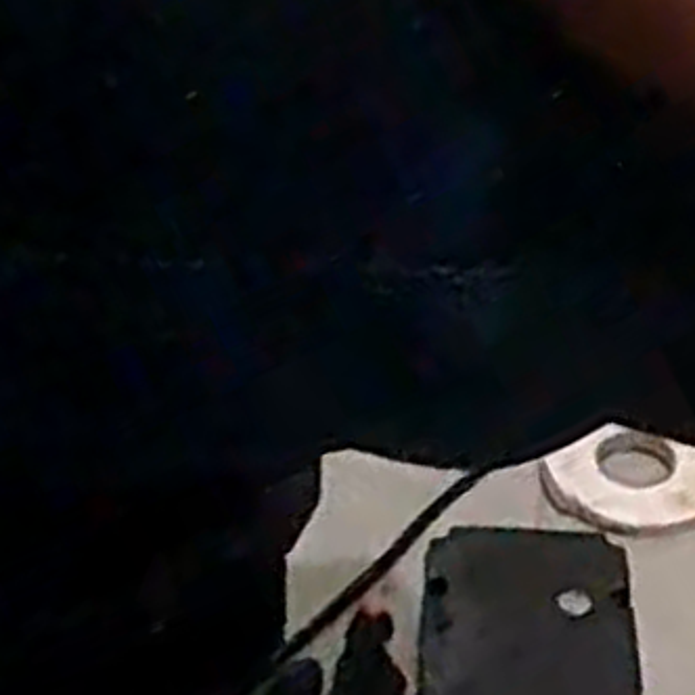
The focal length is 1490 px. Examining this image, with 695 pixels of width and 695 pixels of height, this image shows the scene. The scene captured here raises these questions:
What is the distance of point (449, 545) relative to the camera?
71.4 cm

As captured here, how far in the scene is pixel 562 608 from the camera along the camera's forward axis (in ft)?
2.231

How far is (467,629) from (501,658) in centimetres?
2.2

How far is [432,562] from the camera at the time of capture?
711mm

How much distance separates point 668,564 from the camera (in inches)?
28.01

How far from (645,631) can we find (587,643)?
0.031 meters

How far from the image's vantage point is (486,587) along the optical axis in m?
0.695

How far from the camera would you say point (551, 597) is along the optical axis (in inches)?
27.00

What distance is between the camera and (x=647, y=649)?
2.205 ft

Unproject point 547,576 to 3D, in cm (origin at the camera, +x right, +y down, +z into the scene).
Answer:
(9.4, 10.8, 69.5)

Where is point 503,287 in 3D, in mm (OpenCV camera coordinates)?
(38, -14, 369)

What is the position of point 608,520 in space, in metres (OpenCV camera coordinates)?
(0.132, 0.088, 0.751)

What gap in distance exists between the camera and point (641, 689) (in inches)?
25.72

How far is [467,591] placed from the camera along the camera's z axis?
2.282ft
